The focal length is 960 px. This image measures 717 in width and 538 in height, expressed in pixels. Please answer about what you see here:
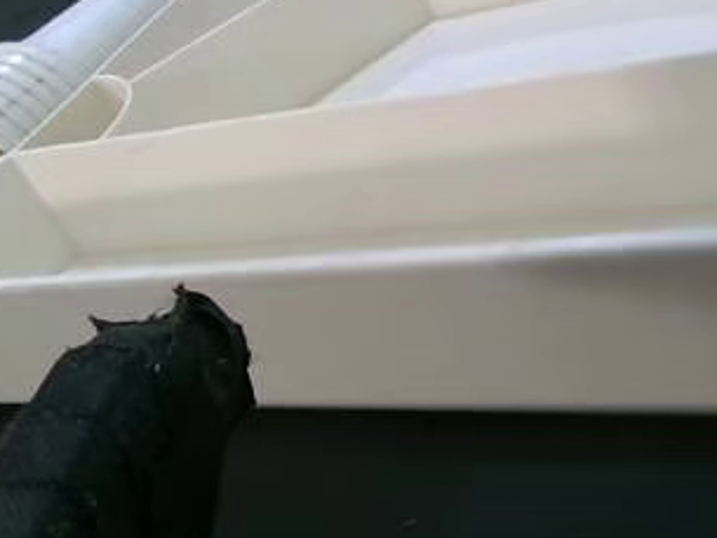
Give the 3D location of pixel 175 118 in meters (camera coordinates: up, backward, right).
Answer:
(0.038, -0.251, -0.046)

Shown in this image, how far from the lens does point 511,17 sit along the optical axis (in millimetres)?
265

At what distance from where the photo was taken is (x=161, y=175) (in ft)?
0.72

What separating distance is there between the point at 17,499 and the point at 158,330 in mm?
27

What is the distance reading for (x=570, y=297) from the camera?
0.13 m

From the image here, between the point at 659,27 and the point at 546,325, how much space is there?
0.397 feet

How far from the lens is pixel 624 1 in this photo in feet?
0.79

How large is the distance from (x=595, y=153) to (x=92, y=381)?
0.10 metres

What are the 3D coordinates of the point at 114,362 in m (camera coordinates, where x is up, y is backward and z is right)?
(-0.008, -0.084, -0.020)

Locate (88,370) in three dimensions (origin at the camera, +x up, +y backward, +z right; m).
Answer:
(-0.008, -0.084, -0.022)

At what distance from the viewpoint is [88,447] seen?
0.239 ft

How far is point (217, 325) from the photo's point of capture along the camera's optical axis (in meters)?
0.10

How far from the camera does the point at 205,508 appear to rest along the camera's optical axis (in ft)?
0.30

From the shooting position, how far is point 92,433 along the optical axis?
2.93 inches

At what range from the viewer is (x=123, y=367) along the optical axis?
0.274 ft
